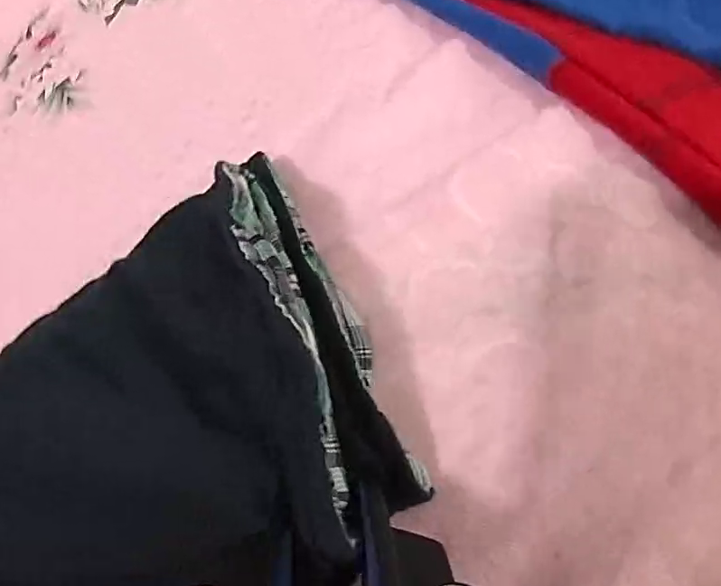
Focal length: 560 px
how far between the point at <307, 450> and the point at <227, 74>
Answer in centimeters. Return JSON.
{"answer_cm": 18.2}
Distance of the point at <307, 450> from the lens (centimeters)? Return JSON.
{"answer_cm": 12.0}
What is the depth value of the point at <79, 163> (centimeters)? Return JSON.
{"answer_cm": 24.4}
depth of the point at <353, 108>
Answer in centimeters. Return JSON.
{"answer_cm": 19.5}
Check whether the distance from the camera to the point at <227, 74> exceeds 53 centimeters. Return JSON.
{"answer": false}
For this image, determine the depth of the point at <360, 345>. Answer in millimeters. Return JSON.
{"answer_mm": 140}
